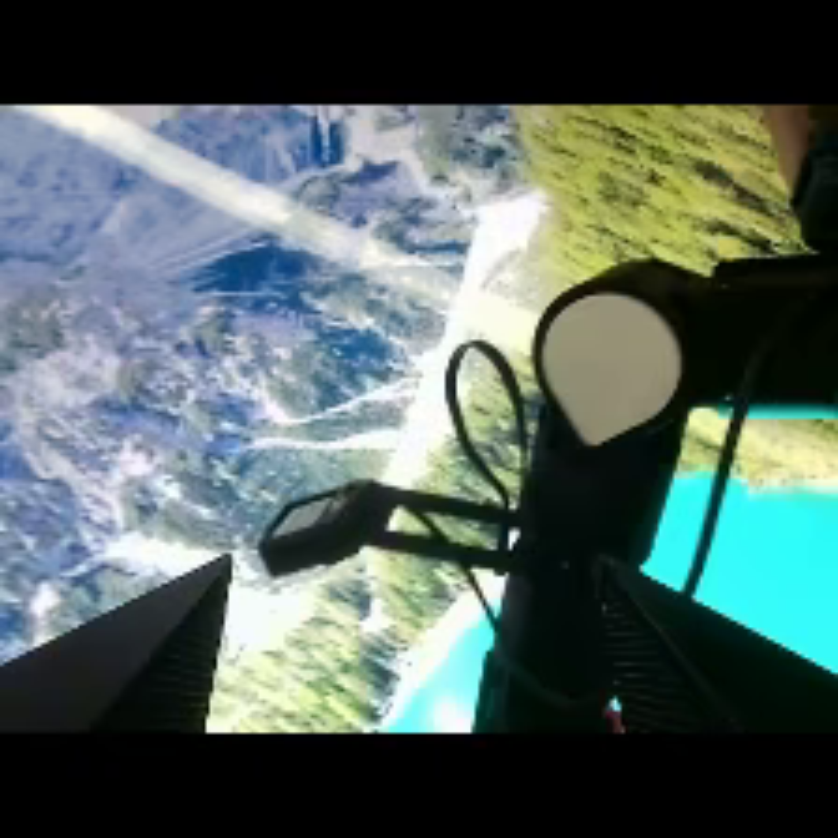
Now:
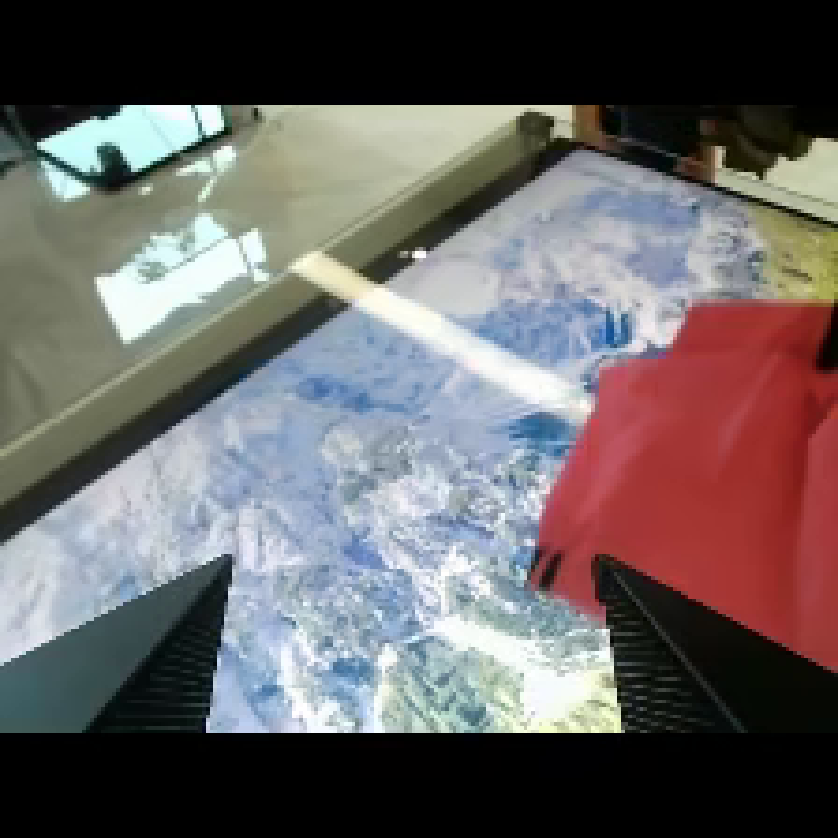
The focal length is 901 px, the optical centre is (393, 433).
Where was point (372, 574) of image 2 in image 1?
[17, 488]
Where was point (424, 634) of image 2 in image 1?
[94, 561]
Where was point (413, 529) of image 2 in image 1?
[71, 422]
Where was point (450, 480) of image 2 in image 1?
[119, 352]
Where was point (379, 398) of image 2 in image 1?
[13, 245]
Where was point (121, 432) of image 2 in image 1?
out of view
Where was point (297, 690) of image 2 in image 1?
out of view
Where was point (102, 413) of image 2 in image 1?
out of view
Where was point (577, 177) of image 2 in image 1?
out of view
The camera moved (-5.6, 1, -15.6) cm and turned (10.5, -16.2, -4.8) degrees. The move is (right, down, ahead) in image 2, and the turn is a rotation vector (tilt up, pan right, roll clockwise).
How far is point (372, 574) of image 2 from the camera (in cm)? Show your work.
In image 1: (17, 488)
Lens distortion: small
With the camera's turn undone = (17, 488) rotated by (-10.5, 16.2, 4.8) degrees = (276, 628)
Parallax in x = 276 - 372 = -96 px
Pixels from centre = 276 - 393 = -117 px
Depth = (focal length · move right - pixels from centre · move ahead) / parallax = (901 · (-5.6) - (-117) · (-15.6)) / (-96) = (-5045.6 - 1825.2) / (-96) = -6870.8 / (-96) = 71.6 cm
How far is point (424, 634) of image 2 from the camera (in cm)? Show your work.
In image 1: (94, 561)
Lens distortion: small
With the camera's turn undone = (94, 561) rotated by (-10.5, 16.2, 4.8) degrees = (337, 710)
Parallax in x = 337 - 424 = -87 px
Pixels from centre = 337 - 393 = -56 px
Depth = (focal length · move right - pixels from centre · move ahead) / parallax = (901 · (-5.6) - (-56) · (-15.6)) / (-87) = (-5045.6 - 873.6) / (-87) = -5919.2 / (-87) = 68.0 cm
